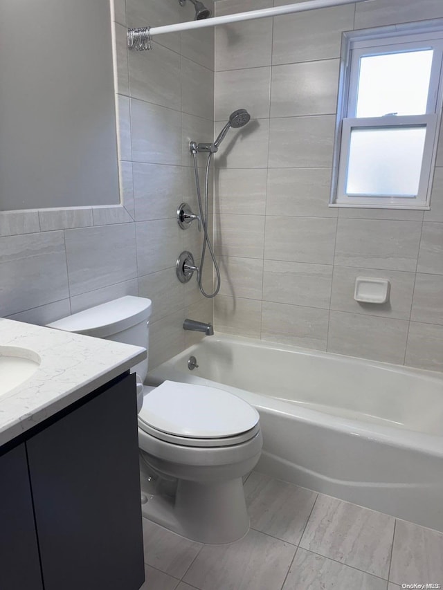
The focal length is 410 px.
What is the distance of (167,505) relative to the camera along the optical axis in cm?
165

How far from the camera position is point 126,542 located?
3.40 feet

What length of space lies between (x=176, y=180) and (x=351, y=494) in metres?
1.64

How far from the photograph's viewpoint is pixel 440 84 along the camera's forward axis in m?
1.89

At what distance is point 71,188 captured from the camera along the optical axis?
1.47 metres

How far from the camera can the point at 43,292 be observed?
54.7 inches

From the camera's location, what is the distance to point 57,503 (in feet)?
2.63

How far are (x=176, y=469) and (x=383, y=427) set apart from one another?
2.75 feet

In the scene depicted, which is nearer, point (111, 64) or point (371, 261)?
point (111, 64)

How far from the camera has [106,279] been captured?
167 centimetres

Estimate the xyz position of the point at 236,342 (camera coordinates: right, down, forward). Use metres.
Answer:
(0.09, 0.28, 2.43)

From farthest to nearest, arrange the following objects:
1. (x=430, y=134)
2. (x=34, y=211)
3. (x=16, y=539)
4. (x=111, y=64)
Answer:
(x=430, y=134) > (x=111, y=64) > (x=34, y=211) > (x=16, y=539)

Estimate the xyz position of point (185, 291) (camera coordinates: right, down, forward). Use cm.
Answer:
(-20, -2, 226)

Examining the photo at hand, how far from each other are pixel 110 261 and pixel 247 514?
1.16 metres

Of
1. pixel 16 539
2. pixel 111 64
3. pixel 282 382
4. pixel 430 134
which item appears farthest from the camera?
pixel 282 382

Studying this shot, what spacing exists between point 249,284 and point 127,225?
3.06 feet

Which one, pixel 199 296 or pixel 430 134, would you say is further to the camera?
pixel 199 296

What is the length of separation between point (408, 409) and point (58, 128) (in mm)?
2019

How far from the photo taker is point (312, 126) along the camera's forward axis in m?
2.09

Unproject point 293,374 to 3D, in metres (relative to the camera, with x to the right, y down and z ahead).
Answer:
(0.41, 0.46, 2.35)

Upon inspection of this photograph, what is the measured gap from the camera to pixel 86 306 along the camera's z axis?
1571 millimetres

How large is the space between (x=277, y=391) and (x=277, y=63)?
1779 millimetres

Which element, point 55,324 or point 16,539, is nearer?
point 16,539
